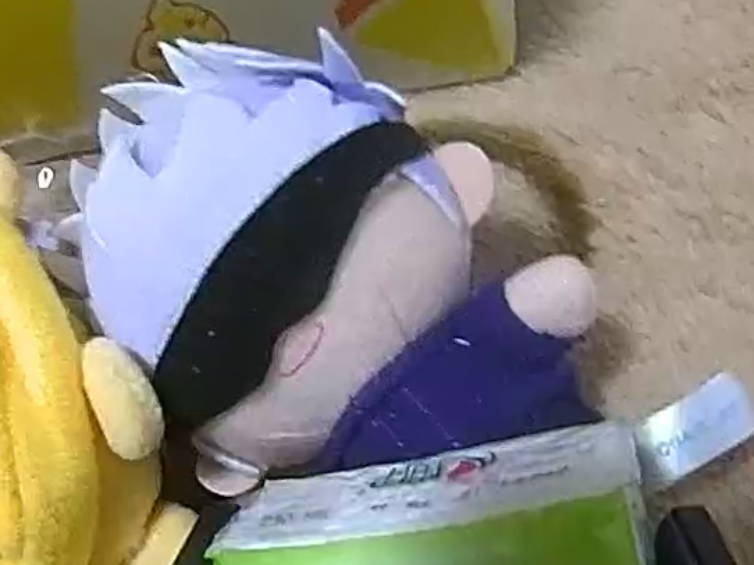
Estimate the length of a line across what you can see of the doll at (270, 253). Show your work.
Real size ≈ 6.5 cm
Edges: (88, 291), (486, 210)
Apparent size = √((486 - 88)² + (291 - 210)²) = 406 px
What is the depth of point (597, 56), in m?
0.17
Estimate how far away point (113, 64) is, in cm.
16.6
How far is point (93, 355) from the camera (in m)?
0.12
